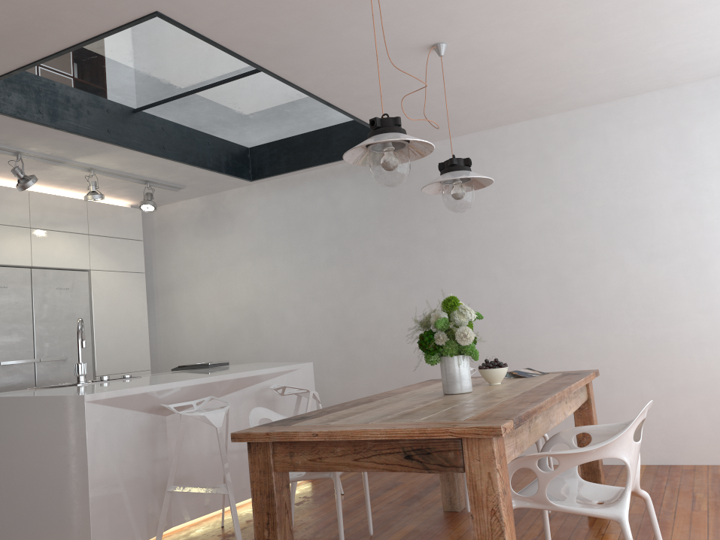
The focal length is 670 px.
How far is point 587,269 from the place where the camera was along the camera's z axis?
472cm

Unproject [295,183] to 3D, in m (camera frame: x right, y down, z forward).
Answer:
(-0.57, -0.77, 5.89)

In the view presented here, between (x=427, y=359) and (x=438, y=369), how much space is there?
226 centimetres

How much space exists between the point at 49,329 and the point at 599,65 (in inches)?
177

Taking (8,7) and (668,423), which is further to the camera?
(668,423)

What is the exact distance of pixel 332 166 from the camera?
18.8 ft

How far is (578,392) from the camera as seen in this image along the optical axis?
3246mm

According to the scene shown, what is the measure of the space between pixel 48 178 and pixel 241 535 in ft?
10.7

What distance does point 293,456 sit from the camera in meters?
2.27

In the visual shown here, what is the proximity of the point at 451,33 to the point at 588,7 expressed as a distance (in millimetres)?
666

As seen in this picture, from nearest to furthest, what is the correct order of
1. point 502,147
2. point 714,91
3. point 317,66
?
point 317,66 → point 714,91 → point 502,147

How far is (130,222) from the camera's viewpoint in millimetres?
6234

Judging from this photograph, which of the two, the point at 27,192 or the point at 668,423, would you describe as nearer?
the point at 668,423

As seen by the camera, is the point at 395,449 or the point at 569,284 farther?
the point at 569,284

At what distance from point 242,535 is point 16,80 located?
2953mm

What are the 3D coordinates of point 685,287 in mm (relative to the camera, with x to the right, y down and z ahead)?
(2154, 117, 4424)

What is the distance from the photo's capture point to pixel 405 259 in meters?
5.36

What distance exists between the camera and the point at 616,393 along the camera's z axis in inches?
181

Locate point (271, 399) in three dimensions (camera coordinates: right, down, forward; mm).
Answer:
(-619, 904, 4658)

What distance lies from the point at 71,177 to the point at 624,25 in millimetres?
4136

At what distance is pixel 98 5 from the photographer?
2.79m

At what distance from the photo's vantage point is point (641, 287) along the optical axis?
179 inches

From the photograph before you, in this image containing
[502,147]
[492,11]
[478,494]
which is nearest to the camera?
[478,494]
